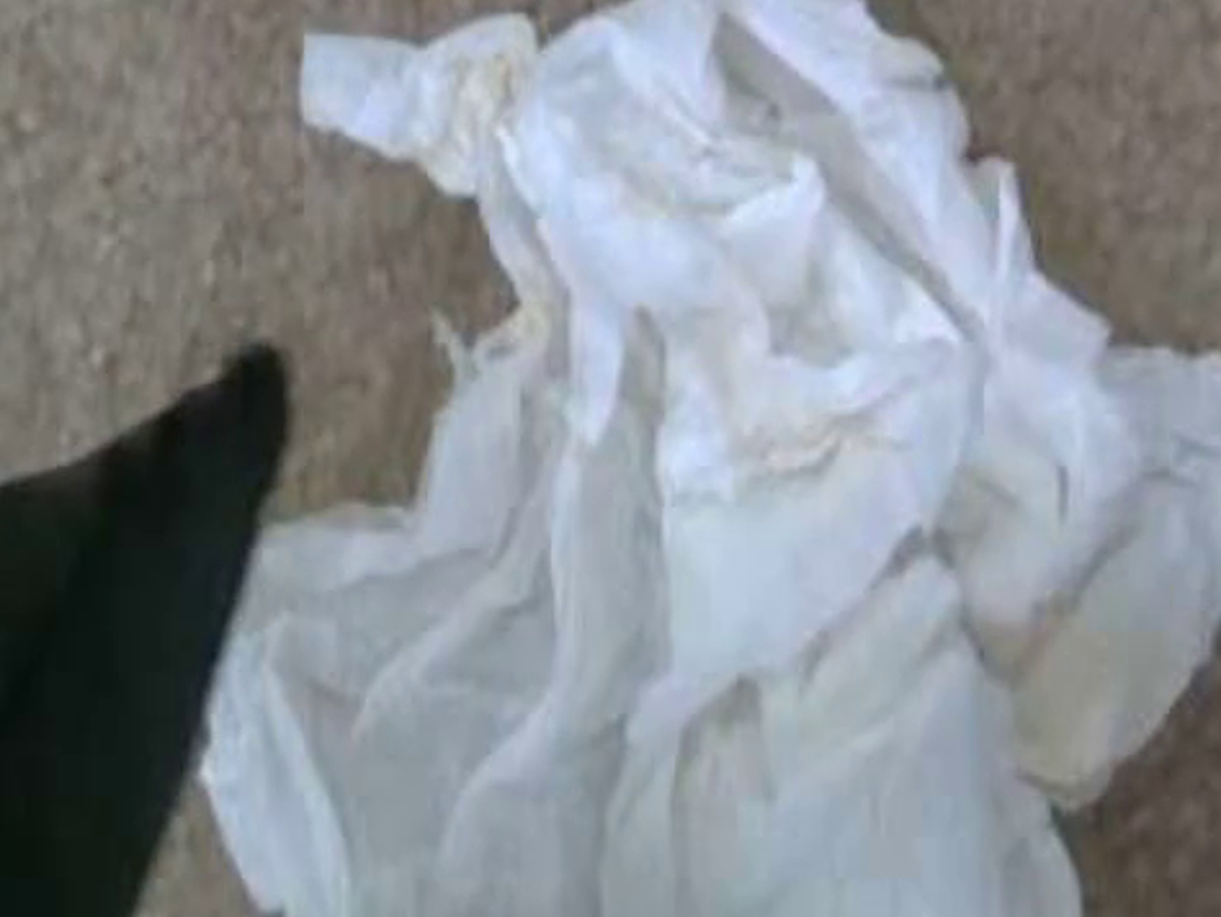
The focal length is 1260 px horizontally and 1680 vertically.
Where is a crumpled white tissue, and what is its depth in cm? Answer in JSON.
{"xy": [756, 614], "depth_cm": 11.9}
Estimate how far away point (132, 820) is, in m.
0.091
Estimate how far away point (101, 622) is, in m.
0.087
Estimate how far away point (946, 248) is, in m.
0.129
